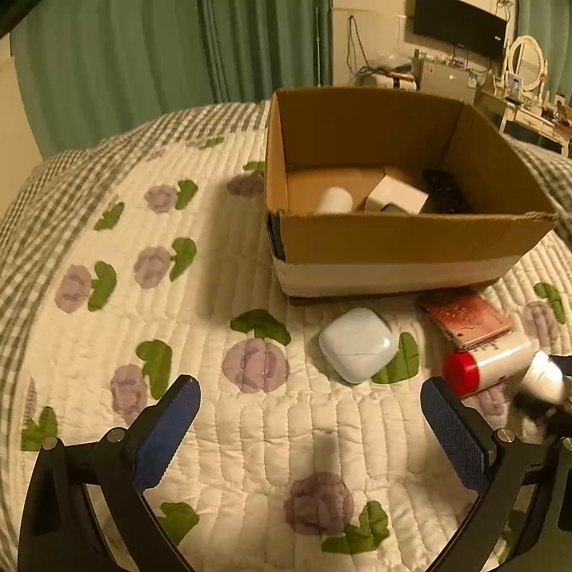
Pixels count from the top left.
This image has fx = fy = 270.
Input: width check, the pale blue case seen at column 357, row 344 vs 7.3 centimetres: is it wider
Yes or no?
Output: no
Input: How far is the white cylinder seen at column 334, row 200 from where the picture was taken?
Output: It's 23.4 centimetres away.
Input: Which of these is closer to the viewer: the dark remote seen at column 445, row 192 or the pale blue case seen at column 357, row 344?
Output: I'd say the pale blue case.
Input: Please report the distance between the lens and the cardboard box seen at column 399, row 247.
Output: Around 15.3 centimetres.
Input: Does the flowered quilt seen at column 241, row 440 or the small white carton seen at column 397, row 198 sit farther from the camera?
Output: The small white carton, by depth.
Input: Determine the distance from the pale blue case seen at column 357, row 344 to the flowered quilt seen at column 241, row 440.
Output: Roughly 10.2 centimetres in a straight line.
